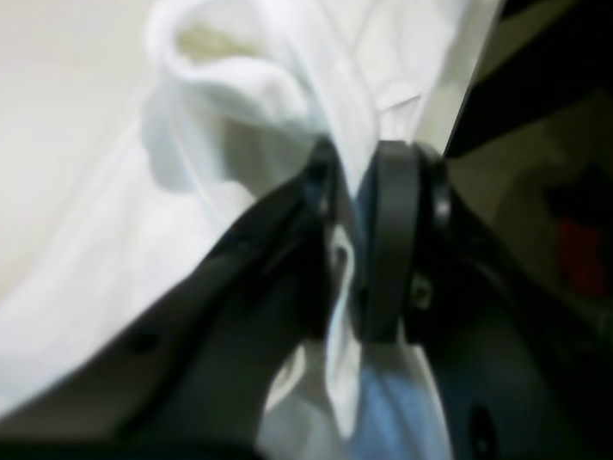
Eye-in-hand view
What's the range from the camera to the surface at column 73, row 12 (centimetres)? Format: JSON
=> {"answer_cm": 19.5}
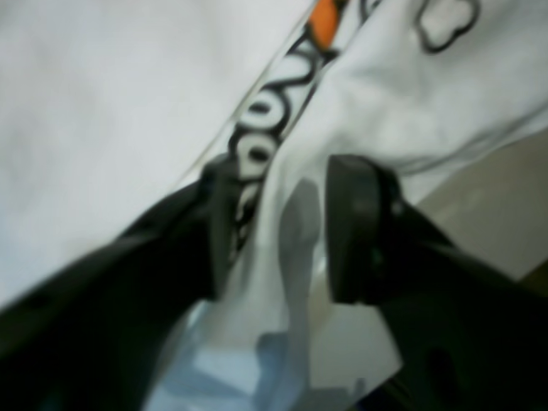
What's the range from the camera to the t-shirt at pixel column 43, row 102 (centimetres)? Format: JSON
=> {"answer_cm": 13.9}
